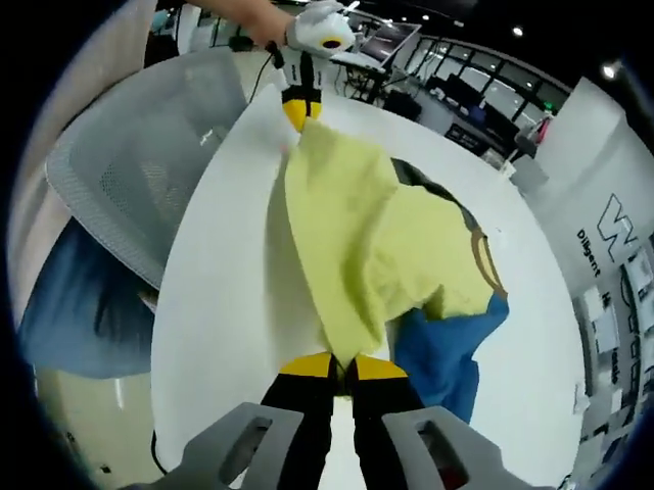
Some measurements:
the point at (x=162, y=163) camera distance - 7.4 inches
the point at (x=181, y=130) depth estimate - 8.3 inches
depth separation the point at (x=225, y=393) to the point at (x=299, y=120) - 4.5 inches
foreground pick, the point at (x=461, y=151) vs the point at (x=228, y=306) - the point at (x=228, y=306)
